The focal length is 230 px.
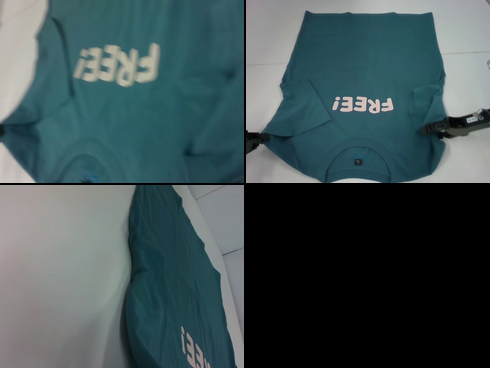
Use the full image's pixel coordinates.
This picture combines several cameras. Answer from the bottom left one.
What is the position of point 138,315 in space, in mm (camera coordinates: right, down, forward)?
(21, 42, 257)

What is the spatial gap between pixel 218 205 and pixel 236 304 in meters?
0.444

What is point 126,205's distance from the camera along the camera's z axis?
359 mm

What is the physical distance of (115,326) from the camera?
23.6cm

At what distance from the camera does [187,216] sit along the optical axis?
70.5 centimetres

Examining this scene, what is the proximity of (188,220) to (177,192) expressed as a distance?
9.8cm

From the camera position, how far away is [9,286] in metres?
0.151

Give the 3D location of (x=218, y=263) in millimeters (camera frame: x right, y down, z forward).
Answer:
(432, -66, 1020)

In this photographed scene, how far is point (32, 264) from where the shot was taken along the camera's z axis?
17.3 centimetres

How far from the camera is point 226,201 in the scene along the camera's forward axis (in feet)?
3.319

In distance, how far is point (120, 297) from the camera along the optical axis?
261 millimetres

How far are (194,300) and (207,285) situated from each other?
0.187 m

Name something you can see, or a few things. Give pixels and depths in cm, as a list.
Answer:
- shirt (171, 280): 41.8 cm

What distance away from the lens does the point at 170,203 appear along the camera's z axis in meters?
0.582

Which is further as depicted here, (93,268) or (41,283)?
(93,268)

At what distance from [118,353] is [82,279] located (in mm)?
81

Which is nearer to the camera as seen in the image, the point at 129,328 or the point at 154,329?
the point at 129,328

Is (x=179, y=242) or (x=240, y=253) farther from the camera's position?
(x=240, y=253)
